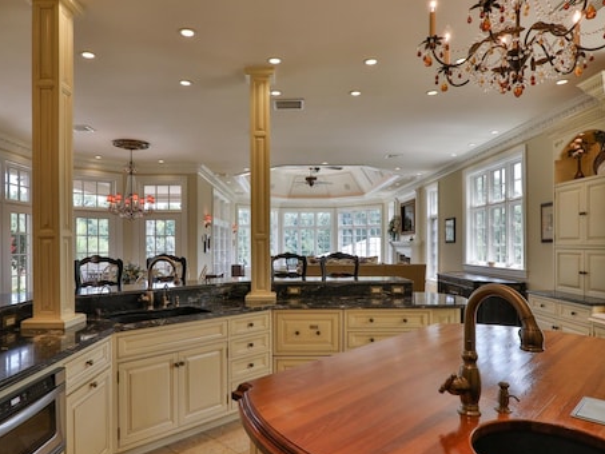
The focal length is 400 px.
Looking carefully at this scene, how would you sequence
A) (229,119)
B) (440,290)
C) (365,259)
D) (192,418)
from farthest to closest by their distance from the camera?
(365,259) → (440,290) → (229,119) → (192,418)

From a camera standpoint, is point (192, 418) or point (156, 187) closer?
point (192, 418)

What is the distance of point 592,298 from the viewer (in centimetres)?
432

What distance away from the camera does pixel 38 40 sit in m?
2.47

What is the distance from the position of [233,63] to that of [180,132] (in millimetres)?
2492

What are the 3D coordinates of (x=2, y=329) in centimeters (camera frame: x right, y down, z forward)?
(-175, 59, 224)

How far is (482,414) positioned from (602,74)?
3.83 metres

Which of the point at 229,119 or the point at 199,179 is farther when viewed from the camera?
the point at 199,179

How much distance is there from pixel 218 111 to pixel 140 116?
1.04 metres

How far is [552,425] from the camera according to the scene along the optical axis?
3.33ft

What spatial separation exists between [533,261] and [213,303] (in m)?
4.38

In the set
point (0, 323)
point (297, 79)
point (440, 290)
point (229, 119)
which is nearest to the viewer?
point (0, 323)

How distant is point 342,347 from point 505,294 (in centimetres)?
249

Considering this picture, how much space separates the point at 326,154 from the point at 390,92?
2.99 m

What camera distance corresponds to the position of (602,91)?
3735 mm

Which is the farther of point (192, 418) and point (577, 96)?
point (577, 96)

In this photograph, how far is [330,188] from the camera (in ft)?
46.0

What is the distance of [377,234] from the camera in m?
13.6

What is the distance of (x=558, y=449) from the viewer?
999 mm

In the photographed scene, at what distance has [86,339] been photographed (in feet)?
6.93

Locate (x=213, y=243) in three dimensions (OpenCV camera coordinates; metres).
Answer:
(-2.18, 0.41, 9.65)

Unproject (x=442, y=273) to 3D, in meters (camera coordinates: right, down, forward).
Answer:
(2.70, 0.90, 7.91)

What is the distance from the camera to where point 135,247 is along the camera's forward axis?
8082mm
